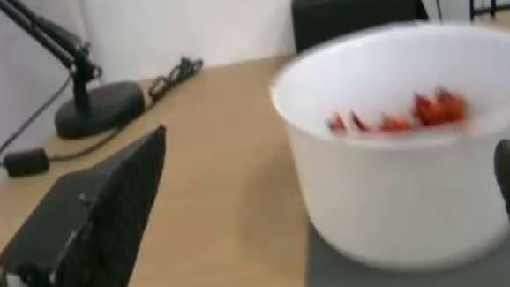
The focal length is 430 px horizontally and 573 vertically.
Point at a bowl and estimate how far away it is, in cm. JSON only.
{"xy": [397, 200], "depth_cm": 30.0}
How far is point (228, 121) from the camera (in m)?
0.631
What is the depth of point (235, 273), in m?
0.369
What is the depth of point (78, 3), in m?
0.805
